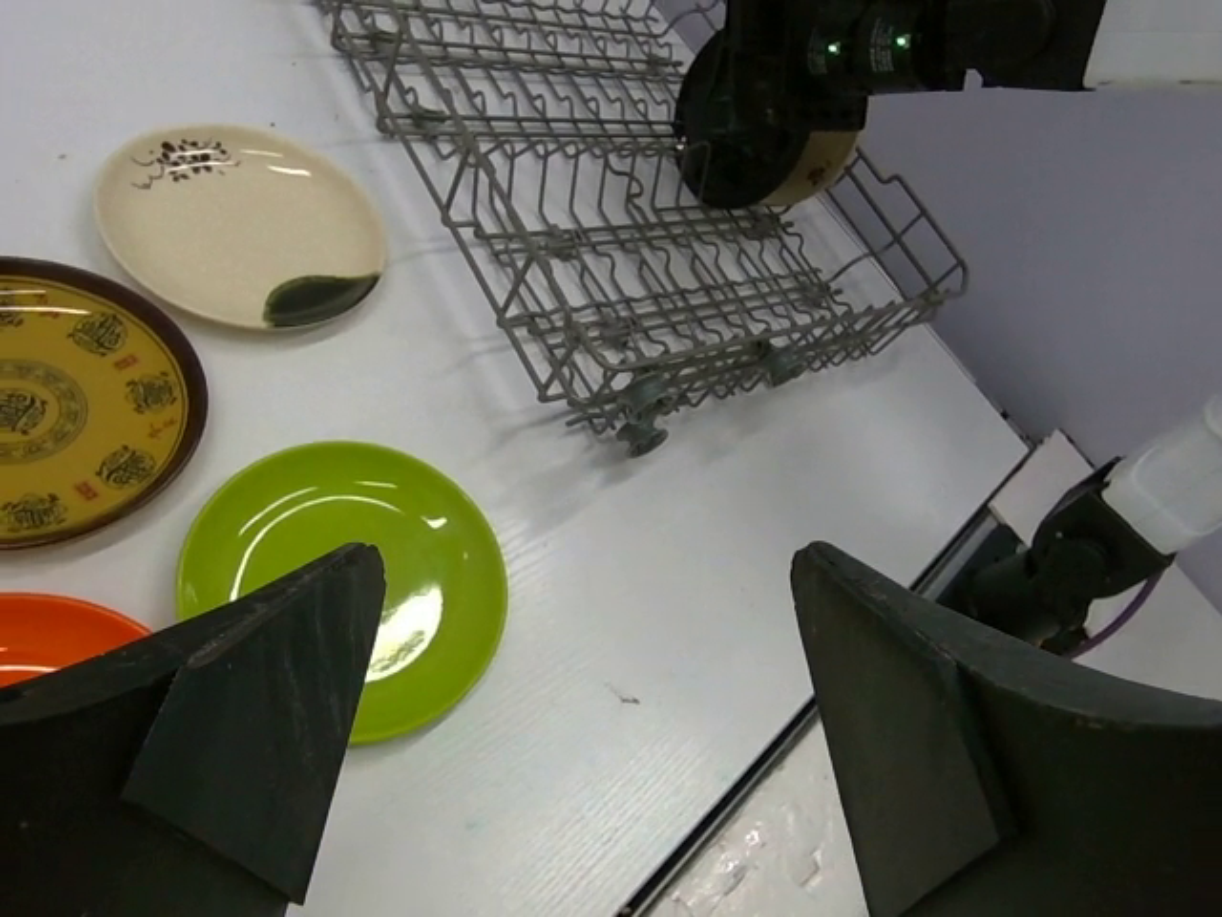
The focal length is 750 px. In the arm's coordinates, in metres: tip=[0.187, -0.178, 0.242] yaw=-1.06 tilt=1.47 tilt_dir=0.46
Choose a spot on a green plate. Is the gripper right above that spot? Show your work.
Green plate: at (316, 497)
Going straight down, the gripper lands at: (370, 765)
Offset right in the image: about -0.048 m
Offset up in the image: about 0.121 m
Image right, in the arm's axes = (cos(yaw), sin(yaw)) = (cos(-1.06), sin(-1.06)) = (0.489, -0.872)
Image up, in the arm's axes = (-sin(yaw), cos(yaw)) = (0.872, 0.489)
Move = offset right * image right + offset up * image up = -0.048 * (0.489, -0.872) + 0.121 * (0.872, 0.489) = (0.082, 0.101) m
Target = tip + move = (0.187, -0.178) + (0.082, 0.101) = (0.269, -0.077) m
Distance to move = sqrt(0.082^2 + 0.101^2) = 0.130 m
Lined up (within 0.02 m)? 0.130 >= 0.02, so no
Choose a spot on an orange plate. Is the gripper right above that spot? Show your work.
Orange plate: at (48, 631)
Going straight down, the gripper lands at: (370, 765)
Offset right in the image: about -0.133 m
Offset up in the image: about 0.037 m
Image right, in the arm's axes = (cos(yaw), sin(yaw)) = (cos(-1.06), sin(-1.06)) = (0.489, -0.872)
Image up, in the arm's axes = (-sin(yaw), cos(yaw)) = (0.872, 0.489)
Move = offset right * image right + offset up * image up = -0.133 * (0.489, -0.872) + 0.037 * (0.872, 0.489) = (-0.033, 0.134) m
Target = tip + move = (0.187, -0.178) + (-0.033, 0.134) = (0.154, -0.044) m
Distance to move = sqrt((-0.033)^2 + 0.134^2) = 0.138 m
Lined up (within 0.02 m)? 0.138 >= 0.02, so no
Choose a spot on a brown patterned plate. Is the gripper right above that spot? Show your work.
Brown patterned plate: at (104, 392)
Going straight down, the gripper lands at: (370, 765)
Offset right in the image: about -0.151 m
Offset up in the image: about 0.154 m
Image right, in the arm's axes = (cos(yaw), sin(yaw)) = (cos(-1.06), sin(-1.06)) = (0.489, -0.872)
Image up, in the arm's axes = (-sin(yaw), cos(yaw)) = (0.872, 0.489)
Move = offset right * image right + offset up * image up = -0.151 * (0.489, -0.872) + 0.154 * (0.872, 0.489) = (0.060, 0.207) m
Target = tip + move = (0.187, -0.178) + (0.060, 0.207) = (0.247, 0.029) m
Distance to move = sqrt(0.060^2 + 0.207^2) = 0.216 m
Lined up (within 0.02 m)? 0.216 >= 0.02, so no
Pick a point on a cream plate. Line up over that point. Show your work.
Cream plate: at (235, 224)
Going straight down, the gripper lands at: (370, 765)
Offset right in the image: about -0.126 m
Offset up in the image: about 0.284 m
Image right, in the arm's axes = (cos(yaw), sin(yaw)) = (cos(-1.06), sin(-1.06)) = (0.489, -0.872)
Image up, in the arm's axes = (-sin(yaw), cos(yaw)) = (0.872, 0.489)
Move = offset right * image right + offset up * image up = -0.126 * (0.489, -0.872) + 0.284 * (0.872, 0.489) = (0.186, 0.249) m
Target = tip + move = (0.187, -0.178) + (0.186, 0.249) = (0.373, 0.071) m
Distance to move = sqrt(0.186^2 + 0.249^2) = 0.311 m
Lined up already (within 0.02 m)? 0.311 >= 0.02, so no
